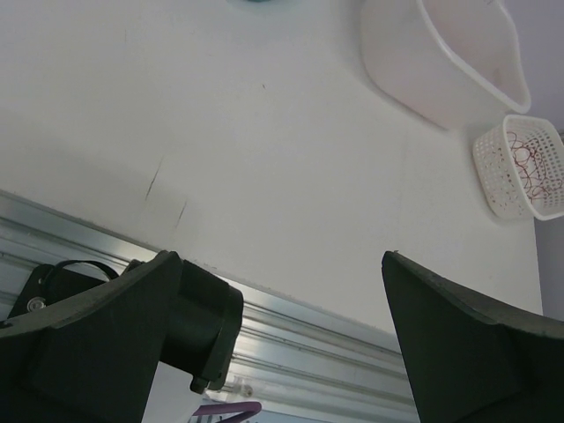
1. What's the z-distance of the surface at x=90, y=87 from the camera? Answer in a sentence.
From where the picture was taken, the surface at x=90, y=87 is about 36.0 centimeters away.
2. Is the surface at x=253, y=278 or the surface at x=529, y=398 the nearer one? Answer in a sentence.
Comparing the surface at x=253, y=278 with the surface at x=529, y=398, the nearer to the camera is the surface at x=529, y=398.
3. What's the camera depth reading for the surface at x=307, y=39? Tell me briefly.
The depth of the surface at x=307, y=39 is 56.2 centimeters.
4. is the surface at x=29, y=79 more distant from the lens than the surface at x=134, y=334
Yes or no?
yes
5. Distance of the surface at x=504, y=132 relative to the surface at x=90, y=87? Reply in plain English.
Straight-line distance, the surface at x=90, y=87 to the surface at x=504, y=132: 74.8 centimeters.
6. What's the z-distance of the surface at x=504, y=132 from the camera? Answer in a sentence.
The surface at x=504, y=132 lies at roughly 70.8 centimeters from the camera.
